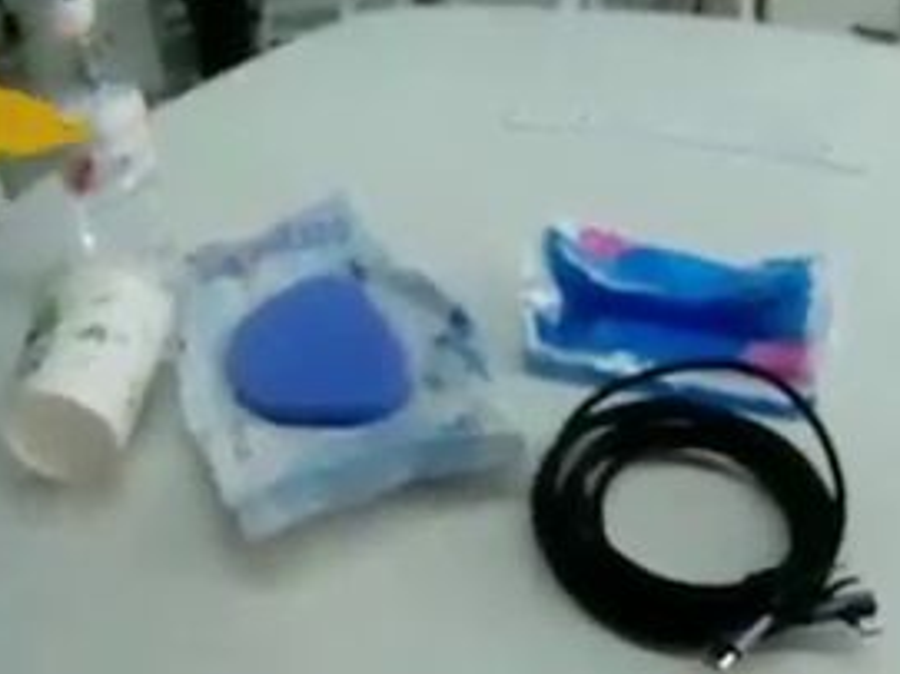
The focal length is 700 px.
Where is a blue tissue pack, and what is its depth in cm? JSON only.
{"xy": [277, 287], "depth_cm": 34.8}
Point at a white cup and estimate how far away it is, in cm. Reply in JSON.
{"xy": [97, 330], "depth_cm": 25.8}
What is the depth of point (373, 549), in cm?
23.3
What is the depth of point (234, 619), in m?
0.21
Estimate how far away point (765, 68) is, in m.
0.67
